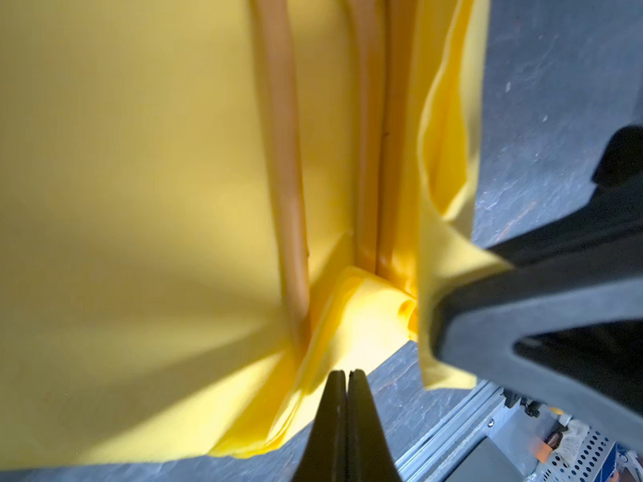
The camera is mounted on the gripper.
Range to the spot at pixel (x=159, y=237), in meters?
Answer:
0.075 meters
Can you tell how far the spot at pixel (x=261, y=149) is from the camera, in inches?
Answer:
3.1 inches
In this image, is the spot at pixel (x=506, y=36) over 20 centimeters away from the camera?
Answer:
nope
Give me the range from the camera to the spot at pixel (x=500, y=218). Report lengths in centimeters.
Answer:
16.6 centimeters
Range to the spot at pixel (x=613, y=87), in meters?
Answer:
0.194 meters
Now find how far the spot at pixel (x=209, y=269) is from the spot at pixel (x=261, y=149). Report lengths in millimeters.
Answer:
37 millimeters
